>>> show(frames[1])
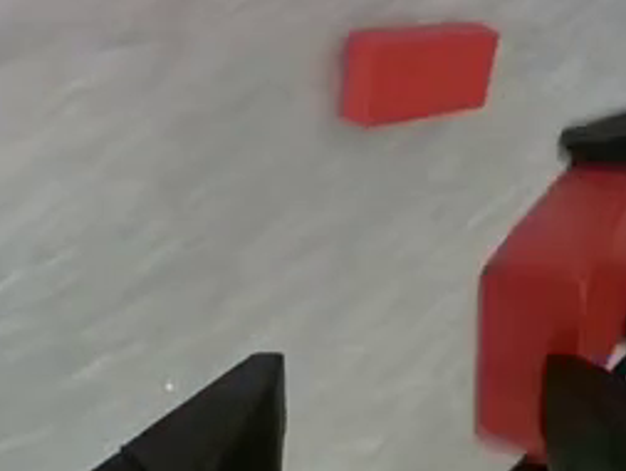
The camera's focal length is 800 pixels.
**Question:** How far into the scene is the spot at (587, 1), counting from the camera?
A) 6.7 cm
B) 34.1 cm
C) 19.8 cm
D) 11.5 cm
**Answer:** B) 34.1 cm

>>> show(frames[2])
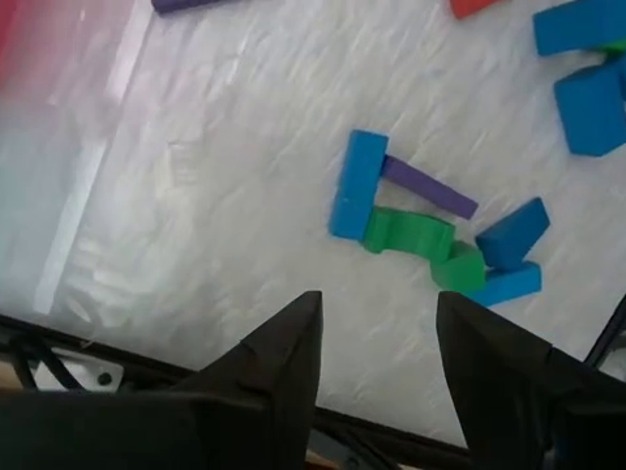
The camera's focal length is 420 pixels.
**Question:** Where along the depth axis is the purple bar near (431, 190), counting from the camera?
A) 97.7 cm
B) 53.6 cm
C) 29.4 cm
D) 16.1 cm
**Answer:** C) 29.4 cm

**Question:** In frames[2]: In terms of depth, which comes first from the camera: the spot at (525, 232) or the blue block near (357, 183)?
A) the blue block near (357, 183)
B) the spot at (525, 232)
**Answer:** A) the blue block near (357, 183)

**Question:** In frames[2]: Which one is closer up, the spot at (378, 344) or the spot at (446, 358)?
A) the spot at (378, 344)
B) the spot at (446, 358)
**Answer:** B) the spot at (446, 358)

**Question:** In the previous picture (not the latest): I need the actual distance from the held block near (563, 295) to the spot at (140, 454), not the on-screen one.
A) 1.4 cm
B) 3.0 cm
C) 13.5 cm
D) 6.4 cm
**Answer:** D) 6.4 cm

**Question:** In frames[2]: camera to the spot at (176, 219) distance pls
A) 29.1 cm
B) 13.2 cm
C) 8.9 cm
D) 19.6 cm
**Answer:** A) 29.1 cm

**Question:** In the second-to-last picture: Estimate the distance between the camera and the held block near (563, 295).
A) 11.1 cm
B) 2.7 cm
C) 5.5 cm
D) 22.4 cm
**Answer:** A) 11.1 cm

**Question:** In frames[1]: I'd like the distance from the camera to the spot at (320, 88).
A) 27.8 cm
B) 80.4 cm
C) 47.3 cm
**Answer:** A) 27.8 cm

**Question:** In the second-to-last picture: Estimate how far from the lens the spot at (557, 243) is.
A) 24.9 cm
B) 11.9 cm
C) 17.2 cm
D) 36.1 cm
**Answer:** B) 11.9 cm

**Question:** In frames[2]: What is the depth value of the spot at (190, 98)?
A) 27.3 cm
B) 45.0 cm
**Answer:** A) 27.3 cm

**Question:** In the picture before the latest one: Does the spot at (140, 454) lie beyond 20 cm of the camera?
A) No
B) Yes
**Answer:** A) No

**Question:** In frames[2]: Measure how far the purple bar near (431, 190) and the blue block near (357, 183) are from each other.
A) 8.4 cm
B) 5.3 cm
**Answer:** B) 5.3 cm

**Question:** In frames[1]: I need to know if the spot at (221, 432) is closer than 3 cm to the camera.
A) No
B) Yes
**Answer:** A) No

